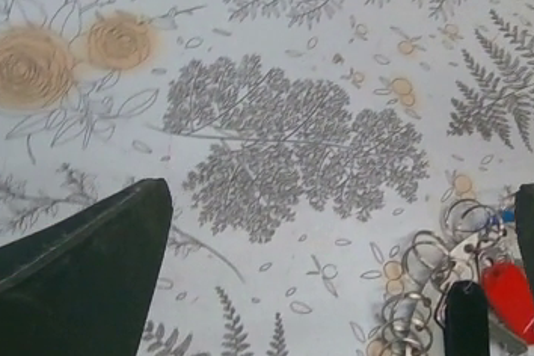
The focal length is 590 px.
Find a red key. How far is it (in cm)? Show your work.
Pixel: (506, 287)
Edge pixels: (496, 262), (529, 345)
Apparent span = √((529 - 496)² + (345 - 262)²) = 89 px
True span ≈ 4.4 cm
Distance = focal length · true span / apparent span = 590 · 4.4 / 89 = 29.2 cm
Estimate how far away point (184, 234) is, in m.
0.25
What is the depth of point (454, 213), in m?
0.30
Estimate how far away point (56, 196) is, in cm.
24.0
